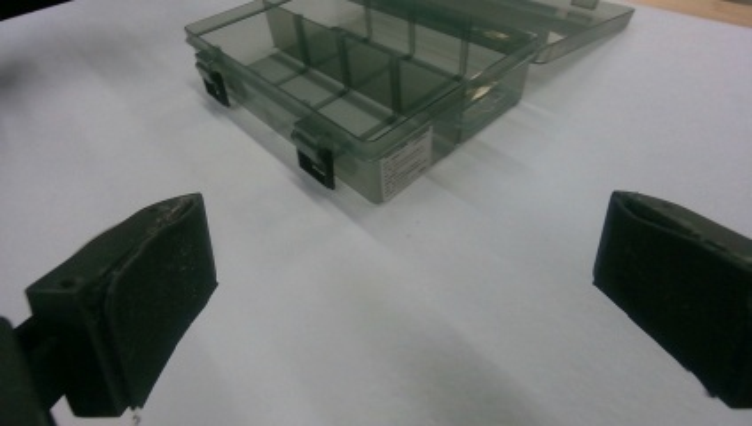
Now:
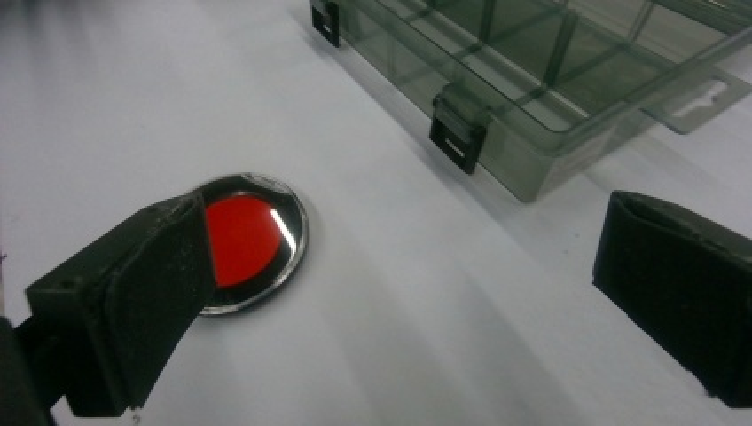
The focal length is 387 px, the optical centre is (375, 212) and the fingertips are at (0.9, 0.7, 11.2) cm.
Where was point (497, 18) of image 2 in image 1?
[354, 67]
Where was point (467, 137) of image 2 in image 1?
[317, 159]
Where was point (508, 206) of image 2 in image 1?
[364, 209]
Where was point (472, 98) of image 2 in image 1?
[314, 128]
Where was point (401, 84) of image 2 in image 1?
[281, 129]
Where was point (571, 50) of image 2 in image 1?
[410, 83]
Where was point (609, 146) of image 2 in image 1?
[438, 149]
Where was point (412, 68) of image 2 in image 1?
[284, 115]
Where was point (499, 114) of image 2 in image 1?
[334, 137]
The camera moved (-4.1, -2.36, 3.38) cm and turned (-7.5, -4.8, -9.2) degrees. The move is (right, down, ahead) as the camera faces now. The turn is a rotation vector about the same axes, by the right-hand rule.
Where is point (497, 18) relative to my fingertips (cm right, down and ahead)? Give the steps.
Match in image 1: (354, 67)
Lens distortion: small
Corrected for the turn = (354, 67) rotated by (7.5, 4.8, 9.2) degrees = (415, 7)
Parallax in x = 415 - 497 = -82 px
Pixels from centre = 415 - 375 = 40 px
Depth = (focal length * move right - pixels from centre * move ahead) / parallax = (387 * (-4.1) - 40 * 3.38) / (-82) = (-1586.7 - 135.2) / (-82) = -1721.9 / (-82) = 21.0 cm
Right of the camera = (x - centre x) * depth / focal length = (497 - 375) * 21.0 / 387 = 6.6 cm
Down from the camera = (y - centre y) * depth / focal length = (18 - 212) * 21.0 / 387 = -10.5 cm
Offset = (right, down, depth) - fingertips = (6.6, -10.5, 21.0) - (0.9, 0.7, 11.2) = (5.7, -11.2, 9.8) cm
Between the fingers? no
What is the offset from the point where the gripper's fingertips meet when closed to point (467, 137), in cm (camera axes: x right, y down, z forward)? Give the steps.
Match in image 1: (317, 159)
Lens distortion: small
Corrected for the turn = (317, 159) rotated by (7.5, 4.8, 9.2) degrees = (362, 101)
Parallax in x = 362 - 467 = -105 px
Pixels from centre = 362 - 375 = -13 px
Depth = (focal length * move right - pixels from centre * move ahead) / parallax = (387 * (-4.1) - (-13) * 3.38) / (-105) = (-1586.7 - (-43.94)) / (-105) = -1542.76 / (-105) = 14.7 cm
Right of the camera = (x - centre x) * depth / focal length = (467 - 375) * 14.7 / 387 = 3.5 cm
Down from the camera = (y - centre y) * depth / focal length = (137 - 212) * 14.7 / 387 = -2.8 cm
Offset = (right, down, depth) - fingertips = (3.5, -2.8, 14.7) - (0.9, 0.7, 11.2) = (2.6, -3.5, 3.5) cm
Between the fingers? no
